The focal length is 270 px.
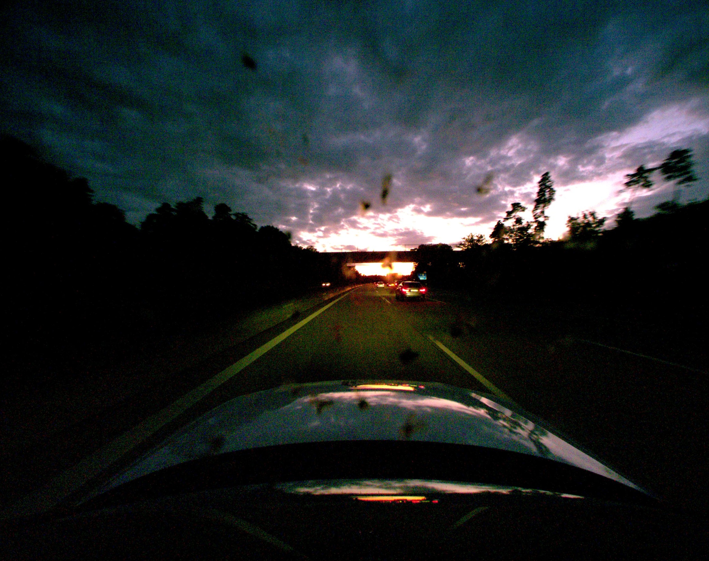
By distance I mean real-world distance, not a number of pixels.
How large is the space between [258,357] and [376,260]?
134 ft

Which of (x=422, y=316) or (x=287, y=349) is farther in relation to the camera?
(x=422, y=316)

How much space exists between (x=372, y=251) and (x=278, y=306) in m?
34.4

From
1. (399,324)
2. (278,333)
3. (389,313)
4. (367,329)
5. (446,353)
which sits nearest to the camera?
(446,353)

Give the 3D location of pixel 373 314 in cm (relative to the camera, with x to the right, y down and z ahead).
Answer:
(63, 154, 1169)

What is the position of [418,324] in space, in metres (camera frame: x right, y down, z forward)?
(2.00, 1.51, 8.93)

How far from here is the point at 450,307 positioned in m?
14.6

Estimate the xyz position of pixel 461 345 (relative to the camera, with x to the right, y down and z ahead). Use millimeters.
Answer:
(2334, 1489, 6053)

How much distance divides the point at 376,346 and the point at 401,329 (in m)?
2.27

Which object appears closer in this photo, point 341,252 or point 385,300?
point 385,300

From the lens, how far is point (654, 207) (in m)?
45.0

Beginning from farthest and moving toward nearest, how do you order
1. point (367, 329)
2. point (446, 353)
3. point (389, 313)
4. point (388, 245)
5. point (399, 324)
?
point (388, 245), point (389, 313), point (399, 324), point (367, 329), point (446, 353)

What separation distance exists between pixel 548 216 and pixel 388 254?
205ft

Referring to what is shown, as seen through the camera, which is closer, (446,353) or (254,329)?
(446,353)

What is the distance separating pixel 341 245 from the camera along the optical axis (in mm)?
44137

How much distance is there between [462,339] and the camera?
6610mm

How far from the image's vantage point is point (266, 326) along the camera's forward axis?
8.54m

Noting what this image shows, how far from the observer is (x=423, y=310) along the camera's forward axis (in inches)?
520

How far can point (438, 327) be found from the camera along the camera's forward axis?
8.26 meters

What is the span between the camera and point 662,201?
145 ft

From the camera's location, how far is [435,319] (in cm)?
1005

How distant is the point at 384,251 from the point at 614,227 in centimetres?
5722

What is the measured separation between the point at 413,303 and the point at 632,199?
8356 cm
